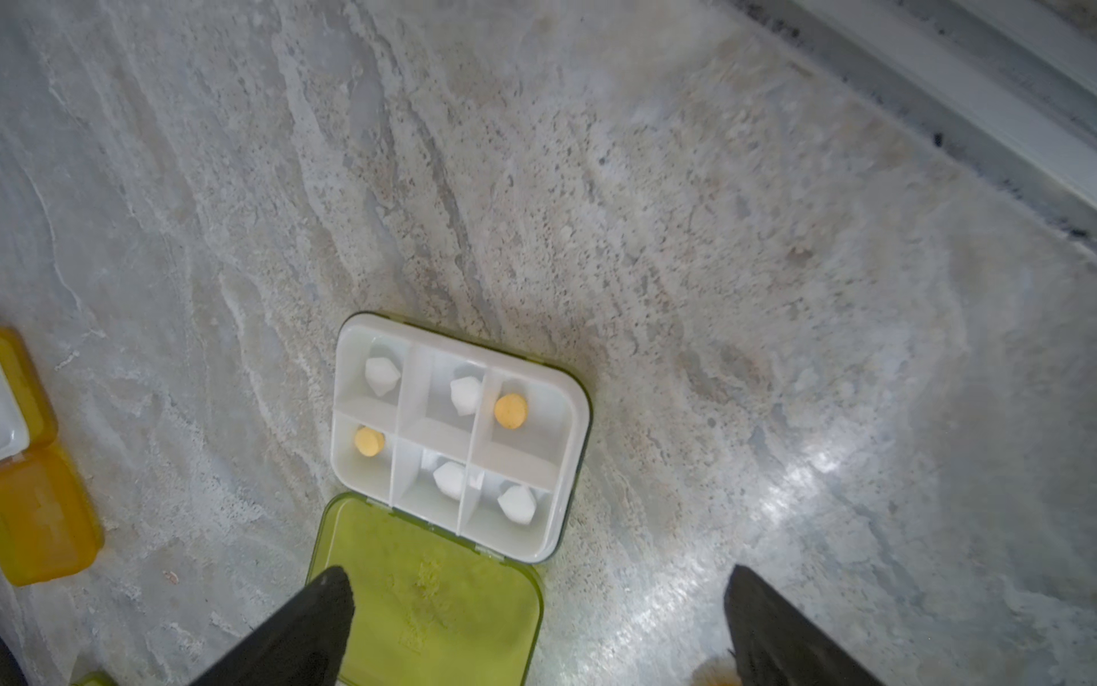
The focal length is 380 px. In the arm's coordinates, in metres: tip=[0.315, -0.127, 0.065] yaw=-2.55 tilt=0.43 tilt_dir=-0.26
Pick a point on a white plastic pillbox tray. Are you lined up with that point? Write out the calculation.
White plastic pillbox tray: pixel (531, 455)
Spot straight below the gripper: (568, 502)
Error right in the picture ≈ -0.017 m
Error up in the picture ≈ 0.011 m
Picture right, in the arm's axes = (cos(yaw), sin(yaw)) = (cos(-2.55), sin(-2.55)) = (-0.830, -0.558)
Picture up, in the arm's axes = (-sin(yaw), cos(yaw)) = (0.558, -0.830)
Move = error right × picture right + error up × picture up = -0.017 × (-0.830, -0.558) + 0.011 × (0.558, -0.830) = (0.020, 0.000) m
New position = tip + move = (0.315, -0.127) + (0.020, 0.000) = (0.335, -0.127) m
Length of the move = √(0.020² + 0.000²) = 0.02000 m
Lined up (within 0.02 m)? 0.02000 ≥ 0.02, so no
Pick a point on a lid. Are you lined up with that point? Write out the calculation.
Lid: pixel (451, 606)
Spot straight below the gripper: (568, 502)
Error right in the picture ≈ -0.055 m
Error up in the picture ≈ -0.060 m
Picture right, in the arm's axes = (cos(yaw), sin(yaw)) = (cos(-2.55), sin(-2.55)) = (-0.830, -0.558)
Picture up, in the arm's axes = (-sin(yaw), cos(yaw)) = (0.558, -0.830)
Move = error right × picture right + error up × picture up = -0.055 × (-0.830, -0.558) + (-0.060) × (0.558, -0.830) = (0.012, 0.080) m
New position = tip + move = (0.315, -0.127) + (0.012, 0.080) = (0.327, -0.047) m
Length of the move = √(0.012² + 0.080²) = 0.081 m
Lined up (within 0.02 m)? 0.081 ≥ 0.02, so no
